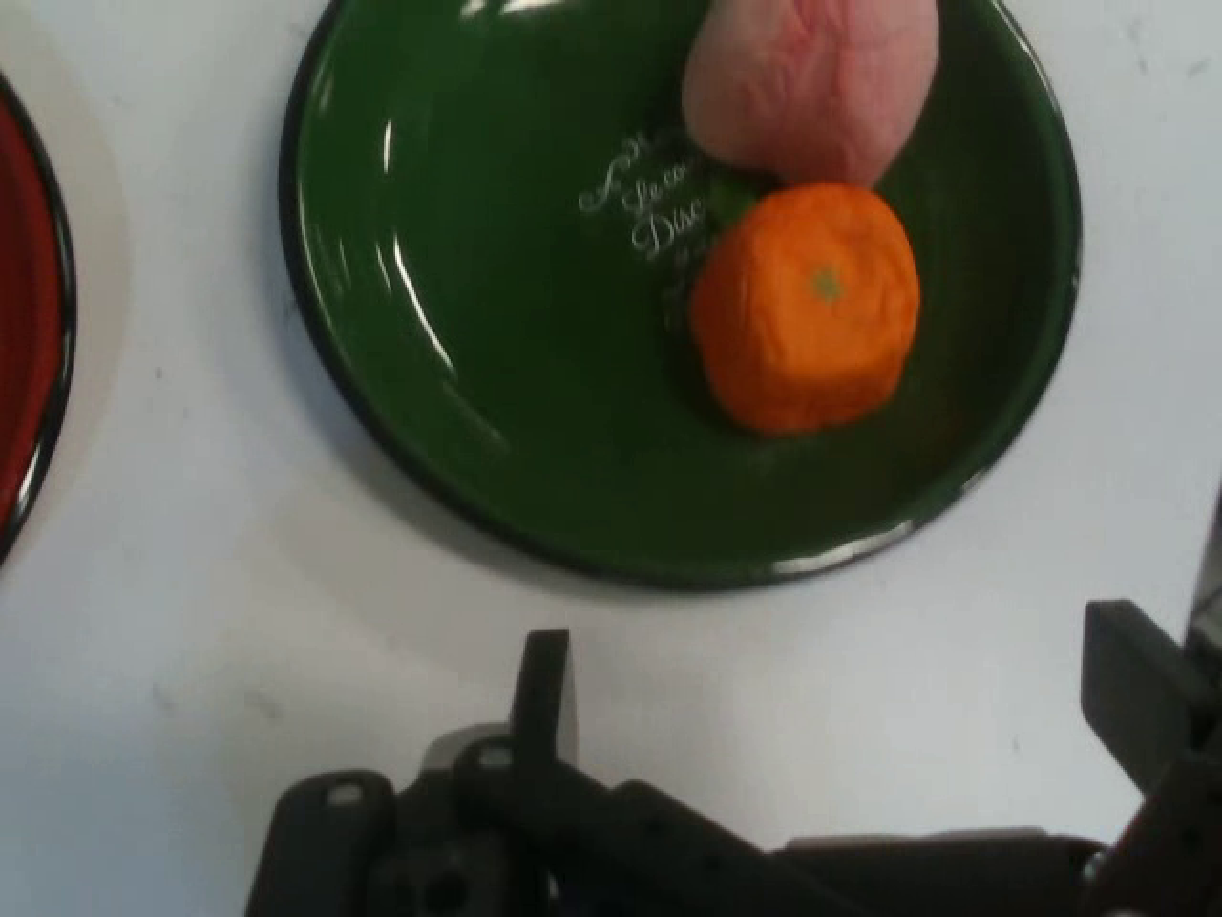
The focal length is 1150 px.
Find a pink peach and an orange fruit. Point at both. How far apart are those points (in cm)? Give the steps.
Pink peach: pixel (812, 75), depth ~ 30.6 cm
Orange fruit: pixel (808, 308), depth ~ 29.8 cm
Offset in the image plane ~ 6.2 cm
Depth offset = 30.6 - 29.8 = 0.8 cm
Straight-line distance = sqrt(offset in the image plane**2 + depth offset**2) = sqrt(6.2**2 + 0.8**2) = 6.3 cm
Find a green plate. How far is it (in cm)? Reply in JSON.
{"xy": [499, 230], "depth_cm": 34.3}
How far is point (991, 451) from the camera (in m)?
0.31
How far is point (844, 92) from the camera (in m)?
0.30
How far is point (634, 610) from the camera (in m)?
0.32
